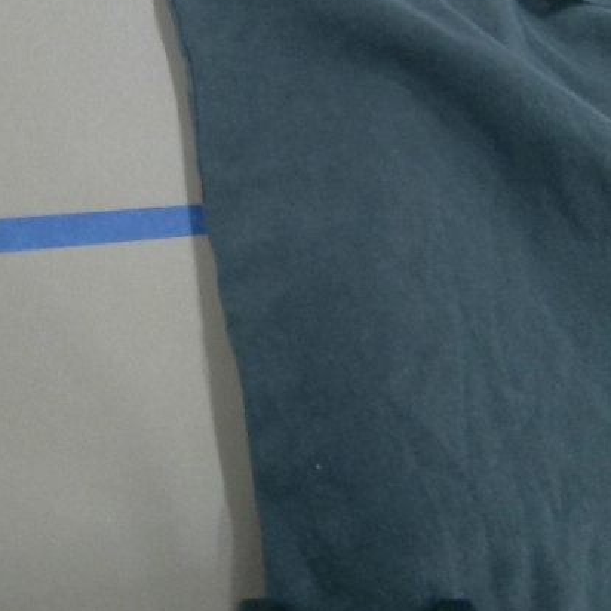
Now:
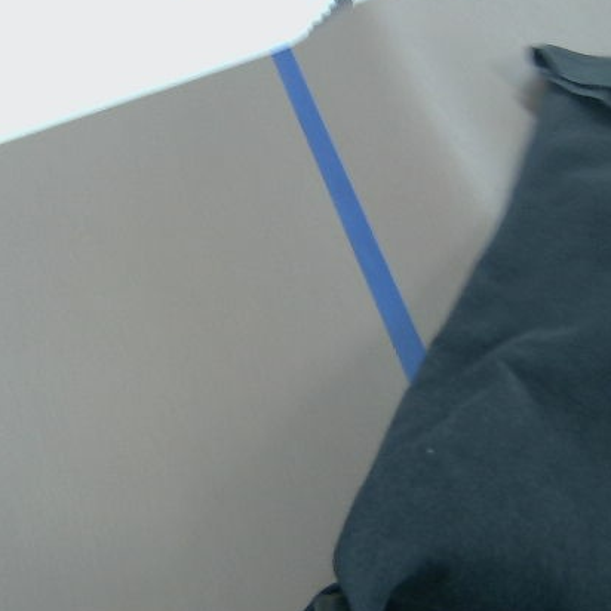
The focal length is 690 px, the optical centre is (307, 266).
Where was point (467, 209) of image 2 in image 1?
out of view
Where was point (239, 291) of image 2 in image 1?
out of view
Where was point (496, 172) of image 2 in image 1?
out of view
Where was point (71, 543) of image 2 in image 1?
out of view
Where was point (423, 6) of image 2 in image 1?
out of view
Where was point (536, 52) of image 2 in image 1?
out of view
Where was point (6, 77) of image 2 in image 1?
out of view
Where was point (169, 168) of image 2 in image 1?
out of view
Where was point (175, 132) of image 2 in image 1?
out of view
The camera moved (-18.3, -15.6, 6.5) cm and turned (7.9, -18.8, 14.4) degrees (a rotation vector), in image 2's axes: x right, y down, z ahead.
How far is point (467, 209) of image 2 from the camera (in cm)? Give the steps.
In image 1: out of view, so can't triangulate
Depth by eye ≈ 28.0 cm
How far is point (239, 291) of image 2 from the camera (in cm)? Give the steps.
In image 1: out of view, so can't triangulate
Depth by eye ≈ 27.8 cm
